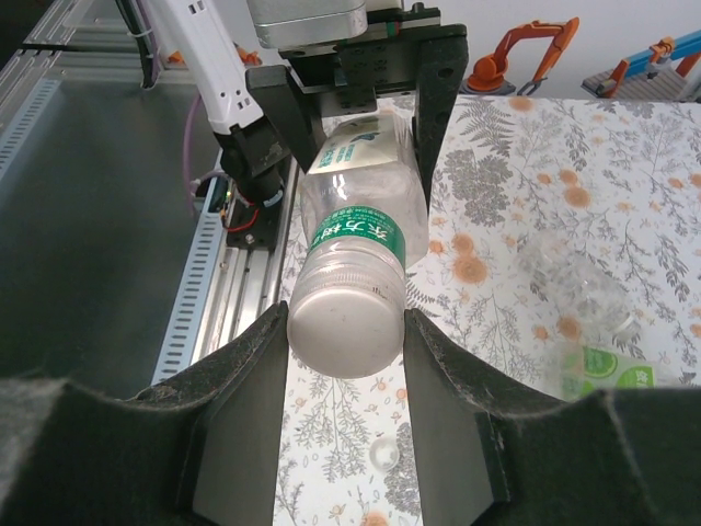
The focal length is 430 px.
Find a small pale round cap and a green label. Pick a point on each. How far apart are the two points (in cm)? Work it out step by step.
Small pale round cap: at (387, 453), depth ≈ 46.8 cm
Green label: at (634, 376), depth ≈ 45.2 cm
Offset in the image plane ≈ 27.5 cm
Depth offset = 46.8 − 45.2 = 1.6 cm
Total distance = √(offset in the image plane² + depth offset²) = √(27.5² + 1.6²) = 27.5 cm
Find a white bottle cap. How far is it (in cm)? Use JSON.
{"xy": [341, 340], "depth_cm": 13.9}
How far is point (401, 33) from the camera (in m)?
0.200
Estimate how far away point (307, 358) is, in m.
0.144
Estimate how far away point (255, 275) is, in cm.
58.5
